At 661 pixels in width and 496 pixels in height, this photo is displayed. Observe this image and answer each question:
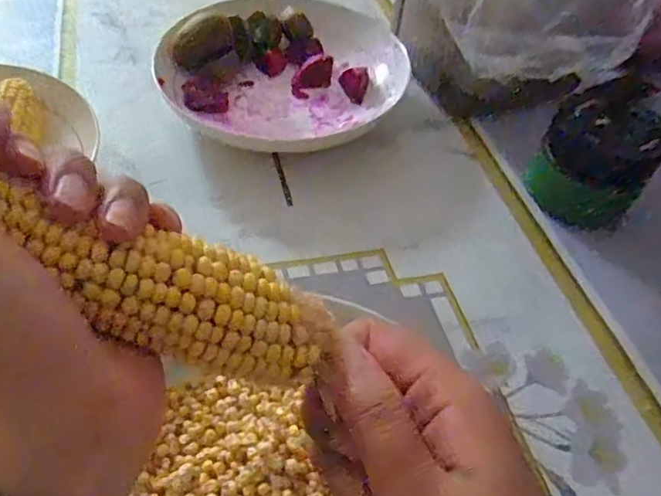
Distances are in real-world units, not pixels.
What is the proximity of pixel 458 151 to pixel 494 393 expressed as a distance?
210mm

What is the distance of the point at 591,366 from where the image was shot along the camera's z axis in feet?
1.201

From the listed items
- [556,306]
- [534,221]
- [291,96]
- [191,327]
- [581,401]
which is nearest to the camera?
[191,327]

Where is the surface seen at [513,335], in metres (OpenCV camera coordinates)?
(0.110, 0.054, 0.375)

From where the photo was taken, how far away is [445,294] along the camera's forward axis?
0.387 m

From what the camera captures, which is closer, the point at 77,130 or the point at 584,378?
the point at 584,378

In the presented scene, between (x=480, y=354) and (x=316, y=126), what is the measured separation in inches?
8.67

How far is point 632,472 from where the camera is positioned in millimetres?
325

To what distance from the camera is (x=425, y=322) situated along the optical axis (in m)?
0.373

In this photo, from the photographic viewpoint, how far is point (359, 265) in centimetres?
39.6

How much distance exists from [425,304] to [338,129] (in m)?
0.168

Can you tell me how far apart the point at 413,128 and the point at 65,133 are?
27.7 cm

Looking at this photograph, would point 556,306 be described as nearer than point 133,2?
Yes

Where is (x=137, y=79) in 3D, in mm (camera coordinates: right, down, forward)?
(-175, -152, 505)

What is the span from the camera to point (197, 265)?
0.608ft

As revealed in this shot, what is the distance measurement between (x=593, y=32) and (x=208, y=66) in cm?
28.2

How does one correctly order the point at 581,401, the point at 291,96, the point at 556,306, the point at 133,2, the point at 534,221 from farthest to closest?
the point at 133,2, the point at 291,96, the point at 534,221, the point at 556,306, the point at 581,401

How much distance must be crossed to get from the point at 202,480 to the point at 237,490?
18 millimetres

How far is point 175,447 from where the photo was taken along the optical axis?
0.276 metres

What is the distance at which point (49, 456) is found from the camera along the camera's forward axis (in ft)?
0.484

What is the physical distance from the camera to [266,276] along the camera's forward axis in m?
0.199

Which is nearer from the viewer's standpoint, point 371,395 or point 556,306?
point 371,395

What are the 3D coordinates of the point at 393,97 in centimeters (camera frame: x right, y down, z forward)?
(4.8, -12.0, 47.9)
